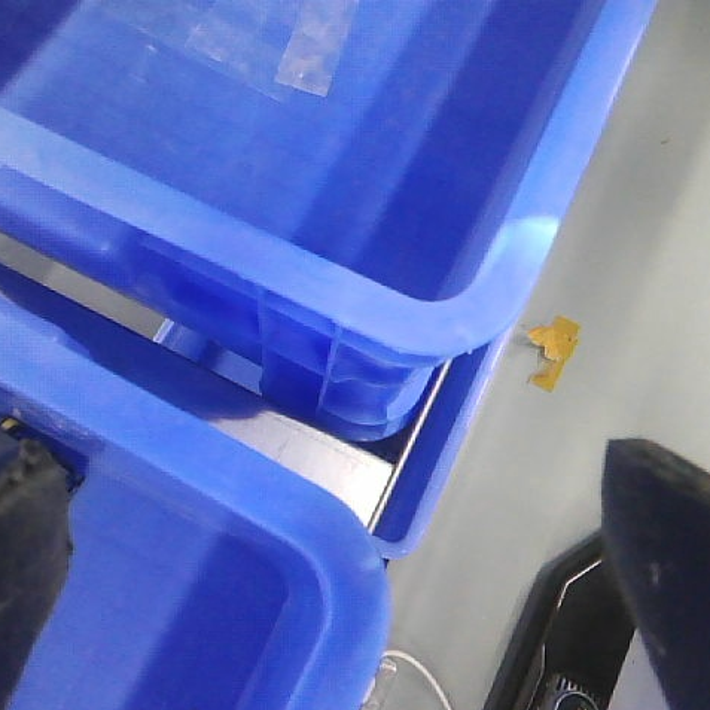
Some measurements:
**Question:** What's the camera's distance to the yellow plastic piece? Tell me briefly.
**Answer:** Maybe 130.0 centimetres.

